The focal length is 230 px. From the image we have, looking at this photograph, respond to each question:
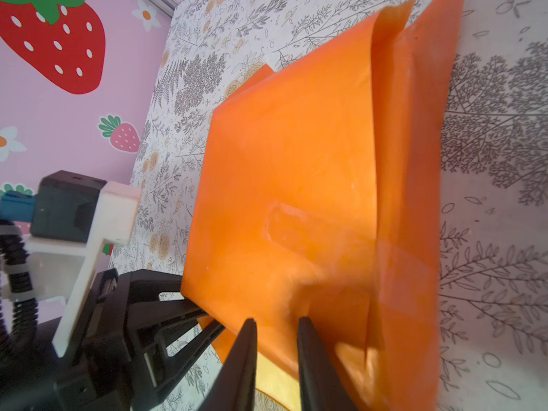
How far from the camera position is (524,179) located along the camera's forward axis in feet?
0.382

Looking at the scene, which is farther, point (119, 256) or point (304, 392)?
point (119, 256)

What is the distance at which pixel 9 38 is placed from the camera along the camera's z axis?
42.2 centimetres

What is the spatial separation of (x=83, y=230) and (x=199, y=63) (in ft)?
1.211

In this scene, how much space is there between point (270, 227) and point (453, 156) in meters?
0.119

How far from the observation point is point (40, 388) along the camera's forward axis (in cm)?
13.0

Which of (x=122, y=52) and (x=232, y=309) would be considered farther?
(x=122, y=52)

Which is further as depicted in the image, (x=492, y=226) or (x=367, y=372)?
(x=492, y=226)

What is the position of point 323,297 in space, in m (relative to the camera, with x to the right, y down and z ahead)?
(0.020, 0.034, 0.093)

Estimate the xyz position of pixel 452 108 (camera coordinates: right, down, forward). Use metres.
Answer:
(0.112, -0.057, 0.142)

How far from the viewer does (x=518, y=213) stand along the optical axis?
11.6 cm

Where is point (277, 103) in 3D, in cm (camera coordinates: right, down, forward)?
(0.2, -5.1, 12.2)

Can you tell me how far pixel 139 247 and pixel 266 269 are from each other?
0.401 meters

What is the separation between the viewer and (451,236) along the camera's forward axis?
133 mm

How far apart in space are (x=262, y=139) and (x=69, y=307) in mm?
137

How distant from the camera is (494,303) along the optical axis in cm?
11.7

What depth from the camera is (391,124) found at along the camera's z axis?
0.084 meters

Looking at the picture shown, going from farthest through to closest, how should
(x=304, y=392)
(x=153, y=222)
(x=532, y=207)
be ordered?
(x=153, y=222), (x=532, y=207), (x=304, y=392)

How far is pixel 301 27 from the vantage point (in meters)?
0.246

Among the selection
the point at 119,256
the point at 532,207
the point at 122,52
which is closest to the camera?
the point at 532,207

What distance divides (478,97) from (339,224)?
0.124 metres

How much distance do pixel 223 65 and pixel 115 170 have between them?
0.403 meters

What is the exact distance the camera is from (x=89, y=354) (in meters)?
0.131
